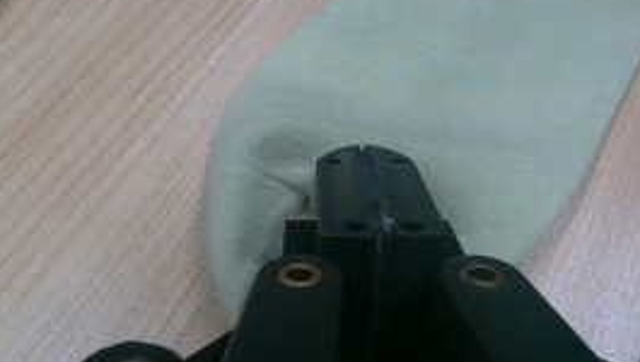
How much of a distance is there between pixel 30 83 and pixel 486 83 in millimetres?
118

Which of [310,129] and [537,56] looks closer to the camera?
[310,129]

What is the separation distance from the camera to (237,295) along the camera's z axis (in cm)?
9.5

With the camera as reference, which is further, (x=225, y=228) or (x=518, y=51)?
(x=518, y=51)

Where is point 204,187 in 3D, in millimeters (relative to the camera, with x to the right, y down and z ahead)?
(-26, 1, 116)

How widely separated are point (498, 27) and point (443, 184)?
5.9cm

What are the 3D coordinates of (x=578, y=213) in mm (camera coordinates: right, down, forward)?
(56, 7, 114)

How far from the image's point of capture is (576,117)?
0.125 m

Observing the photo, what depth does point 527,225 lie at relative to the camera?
11.0 centimetres

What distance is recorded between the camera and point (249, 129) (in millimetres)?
108

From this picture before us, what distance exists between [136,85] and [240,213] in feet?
0.187

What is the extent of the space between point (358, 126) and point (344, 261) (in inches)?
1.73

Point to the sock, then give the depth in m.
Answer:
(498, 42), 0.136 m

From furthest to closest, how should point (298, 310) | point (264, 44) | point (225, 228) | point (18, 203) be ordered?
point (264, 44) > point (18, 203) > point (225, 228) > point (298, 310)

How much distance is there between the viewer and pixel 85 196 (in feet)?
0.391

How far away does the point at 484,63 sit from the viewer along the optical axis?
0.133m

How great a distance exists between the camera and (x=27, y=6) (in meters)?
0.150

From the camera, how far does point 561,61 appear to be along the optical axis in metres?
0.133
